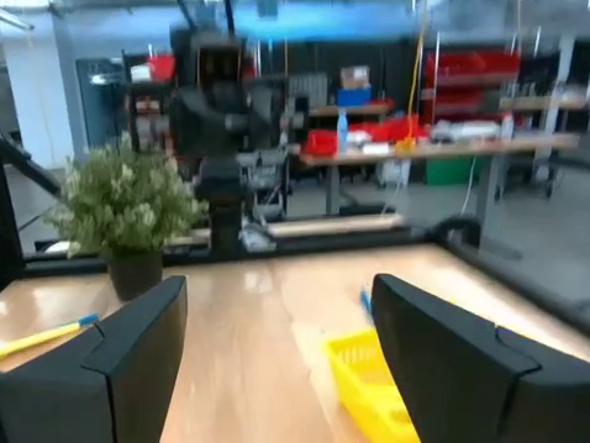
Drag the plant horizontally toward the nearest side edge of the frame. Which of its sides is at the front, left or right?

left

Hooking the plant and towing it leftward across the picture would take it which way, away from the centre or toward the centre?

away from the centre

